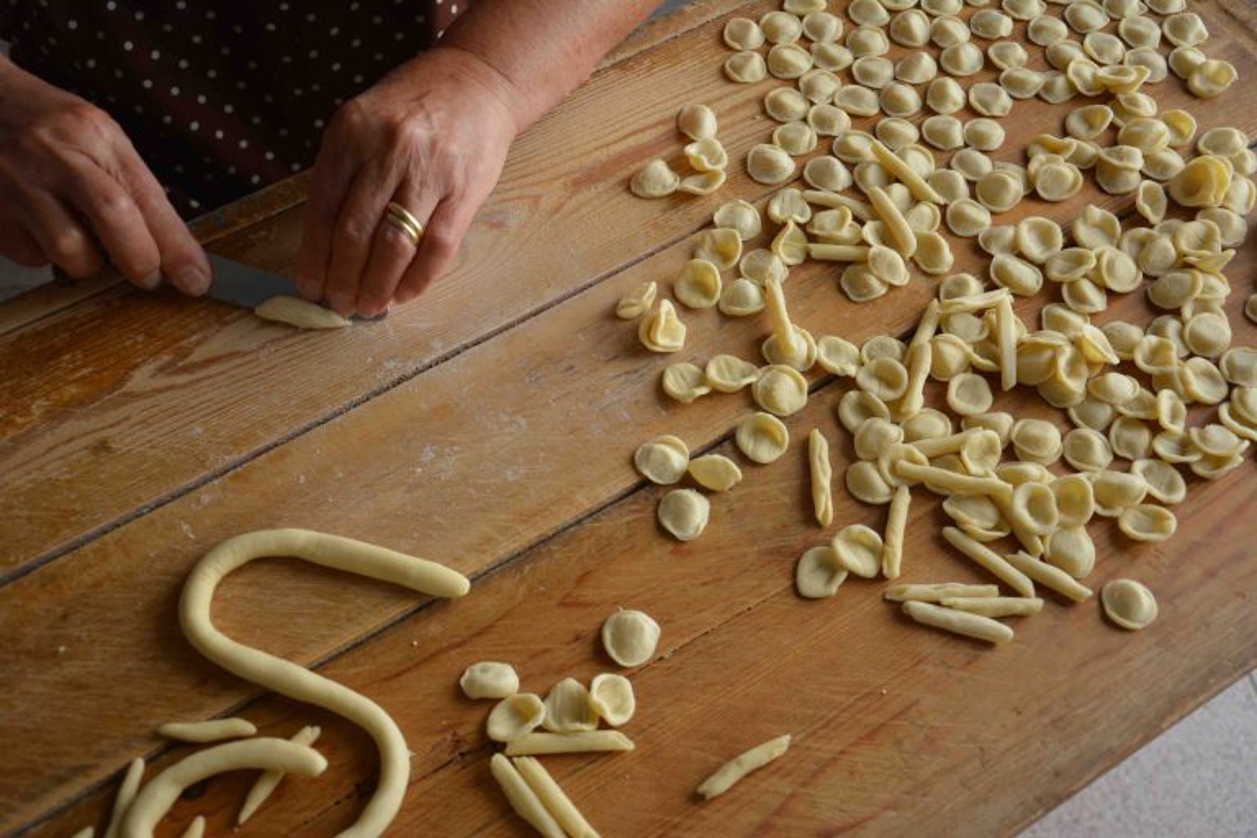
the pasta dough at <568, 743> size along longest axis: 52 mm.
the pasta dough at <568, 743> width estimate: 7 mm.
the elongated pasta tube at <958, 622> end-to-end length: 49 mm.
